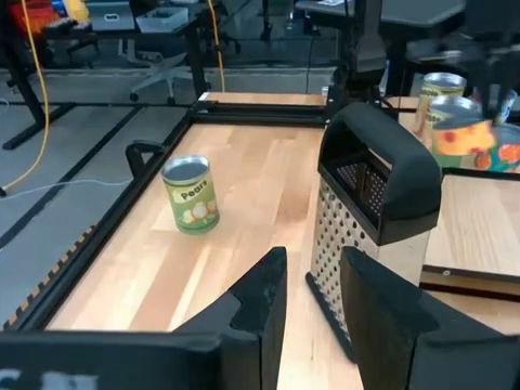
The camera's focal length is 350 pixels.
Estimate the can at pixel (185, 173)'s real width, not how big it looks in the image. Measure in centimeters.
6.2 centimeters
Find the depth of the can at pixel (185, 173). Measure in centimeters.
48.1 centimeters
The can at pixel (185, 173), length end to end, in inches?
4.4 inches
